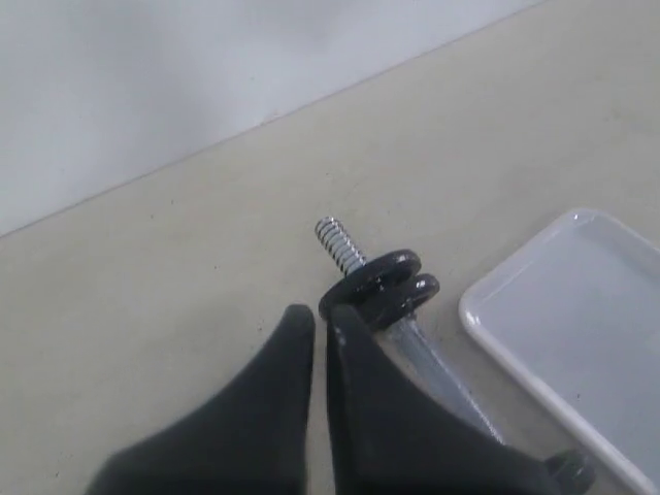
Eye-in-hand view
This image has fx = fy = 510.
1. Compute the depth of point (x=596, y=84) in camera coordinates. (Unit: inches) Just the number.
24
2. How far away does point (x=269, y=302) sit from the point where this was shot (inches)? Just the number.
18
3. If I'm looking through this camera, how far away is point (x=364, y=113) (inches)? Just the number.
24
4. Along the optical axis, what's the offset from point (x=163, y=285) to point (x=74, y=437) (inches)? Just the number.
-3
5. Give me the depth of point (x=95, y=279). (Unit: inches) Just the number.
20
